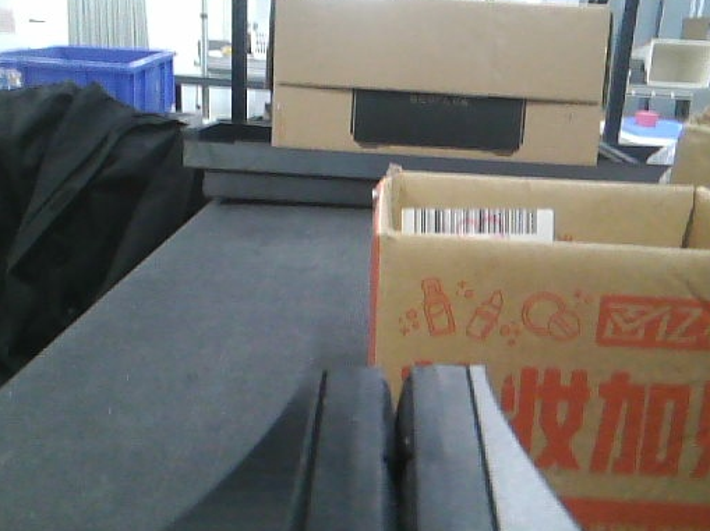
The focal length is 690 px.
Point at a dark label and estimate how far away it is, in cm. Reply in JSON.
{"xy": [438, 121], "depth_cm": 95.6}
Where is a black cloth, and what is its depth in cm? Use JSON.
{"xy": [49, 218], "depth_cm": 113.2}
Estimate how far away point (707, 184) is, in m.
0.439
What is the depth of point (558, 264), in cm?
29.7
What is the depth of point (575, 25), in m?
0.903
